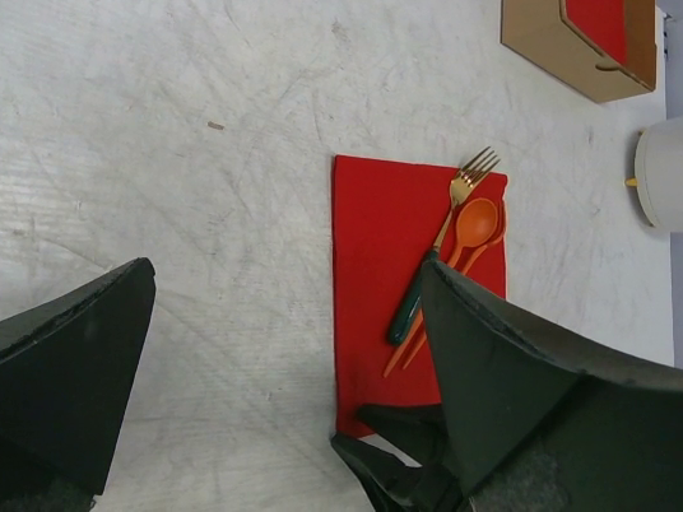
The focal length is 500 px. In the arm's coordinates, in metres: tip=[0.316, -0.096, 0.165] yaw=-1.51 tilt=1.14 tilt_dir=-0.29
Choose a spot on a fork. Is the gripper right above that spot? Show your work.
Fork: pixel (474, 171)
Going straight down, the gripper lands at: (134, 273)
Error right in the image ≈ 0.291 m
Error up in the image ≈ 0.095 m
Image right, in the arm's axes = (cos(yaw), sin(yaw)) = (cos(-1.51), sin(-1.51)) = (0.061, -0.998)
Image up, in the arm's axes = (-sin(yaw), cos(yaw)) = (0.998, 0.061)
Move = error right · image right + error up · image up = 0.291 · (0.061, -0.998) + 0.095 · (0.998, 0.061) = (0.113, -0.285) m
Target = tip + move = (0.316, -0.096) + (0.113, -0.285) = (0.429, -0.381) m
Distance to move = √(0.113² + (-0.285)²) = 0.307 m
Lined up (within 0.02 m)? 0.307 ≥ 0.02, so no
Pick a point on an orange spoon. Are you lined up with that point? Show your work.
Orange spoon: pixel (477, 226)
Going straight down, the gripper lands at: (134, 273)
Error right in the image ≈ 0.283 m
Error up in the image ≈ 0.045 m
Image right, in the arm's axes = (cos(yaw), sin(yaw)) = (cos(-1.51), sin(-1.51)) = (0.061, -0.998)
Image up, in the arm's axes = (-sin(yaw), cos(yaw)) = (0.998, 0.061)
Move = error right · image right + error up · image up = 0.283 · (0.061, -0.998) + 0.045 · (0.998, 0.061) = (0.062, -0.280) m
Target = tip + move = (0.316, -0.096) + (0.062, -0.280) = (0.378, -0.376) m
Distance to move = √(0.062² + (-0.280)²) = 0.287 m
Lined up (within 0.02 m)? 0.287 ≥ 0.02, so no
